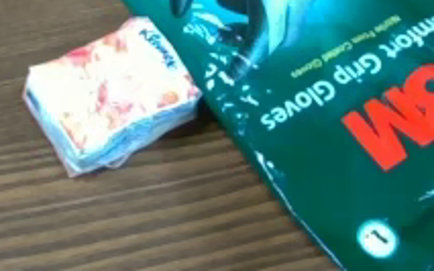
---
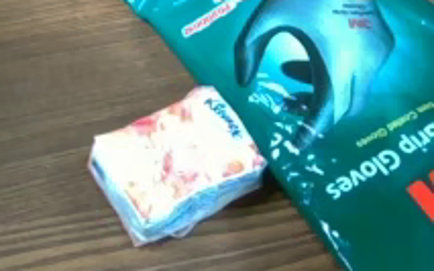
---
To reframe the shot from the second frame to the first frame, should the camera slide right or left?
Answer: right
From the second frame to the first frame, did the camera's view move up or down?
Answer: down
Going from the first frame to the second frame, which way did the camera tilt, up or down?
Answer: up
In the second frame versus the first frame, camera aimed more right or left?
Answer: left
